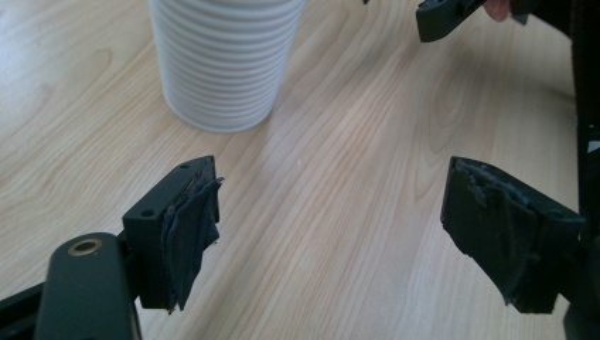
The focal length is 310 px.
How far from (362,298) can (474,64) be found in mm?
262

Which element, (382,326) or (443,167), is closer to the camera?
(382,326)

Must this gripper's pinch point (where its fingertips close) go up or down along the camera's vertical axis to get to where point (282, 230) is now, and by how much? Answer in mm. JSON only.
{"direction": "down", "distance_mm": 27}

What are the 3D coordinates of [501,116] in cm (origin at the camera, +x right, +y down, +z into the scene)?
(18.2, -4.7, 27.2)

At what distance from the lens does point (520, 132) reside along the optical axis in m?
0.268

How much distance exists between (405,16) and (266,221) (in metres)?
0.265

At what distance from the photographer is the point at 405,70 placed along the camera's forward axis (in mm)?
267

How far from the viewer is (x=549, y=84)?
32.3 centimetres

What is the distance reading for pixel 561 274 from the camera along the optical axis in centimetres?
6.8

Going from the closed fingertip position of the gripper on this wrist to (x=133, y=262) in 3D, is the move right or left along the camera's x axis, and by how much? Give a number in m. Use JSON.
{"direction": "left", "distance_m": 0.046}

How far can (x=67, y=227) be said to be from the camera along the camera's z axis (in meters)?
0.143

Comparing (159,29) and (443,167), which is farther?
(443,167)

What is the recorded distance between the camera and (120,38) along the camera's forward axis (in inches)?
7.99

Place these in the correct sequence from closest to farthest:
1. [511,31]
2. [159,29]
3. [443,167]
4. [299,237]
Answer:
[159,29]
[299,237]
[443,167]
[511,31]

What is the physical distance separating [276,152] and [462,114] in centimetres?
17.0

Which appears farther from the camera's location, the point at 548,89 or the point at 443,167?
the point at 548,89

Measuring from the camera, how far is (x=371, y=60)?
0.857ft

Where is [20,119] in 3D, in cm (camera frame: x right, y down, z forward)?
(-14.7, -2.6, 16.1)

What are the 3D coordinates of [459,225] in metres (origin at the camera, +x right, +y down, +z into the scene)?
(0.048, 0.017, 0.092)

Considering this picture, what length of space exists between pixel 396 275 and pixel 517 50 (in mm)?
318

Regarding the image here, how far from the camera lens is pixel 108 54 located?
195mm

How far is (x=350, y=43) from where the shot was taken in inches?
10.42

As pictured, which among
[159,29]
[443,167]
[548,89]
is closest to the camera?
[159,29]

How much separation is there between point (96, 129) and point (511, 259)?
195 millimetres

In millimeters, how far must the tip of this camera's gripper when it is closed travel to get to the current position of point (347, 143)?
103

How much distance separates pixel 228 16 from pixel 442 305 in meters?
0.183

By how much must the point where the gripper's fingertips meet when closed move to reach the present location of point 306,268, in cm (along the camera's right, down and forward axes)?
(-0.6, 4.6, 5.0)
